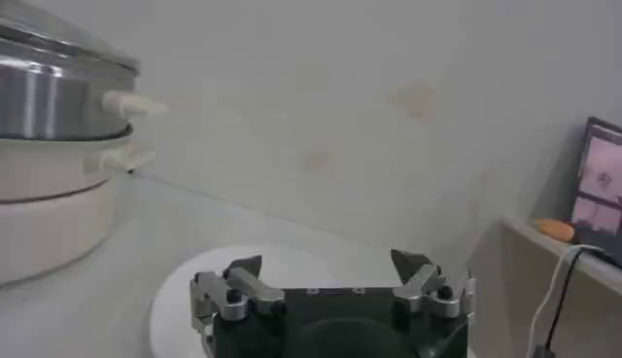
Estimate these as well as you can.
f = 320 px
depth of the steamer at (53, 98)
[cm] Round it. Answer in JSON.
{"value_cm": 27}
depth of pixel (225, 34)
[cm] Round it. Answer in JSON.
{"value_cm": 59}
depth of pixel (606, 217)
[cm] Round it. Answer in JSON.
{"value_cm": 63}
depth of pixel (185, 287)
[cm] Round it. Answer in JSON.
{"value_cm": 35}
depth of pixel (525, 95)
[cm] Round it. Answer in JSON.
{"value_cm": 63}
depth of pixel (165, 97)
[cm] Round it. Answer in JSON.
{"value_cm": 61}
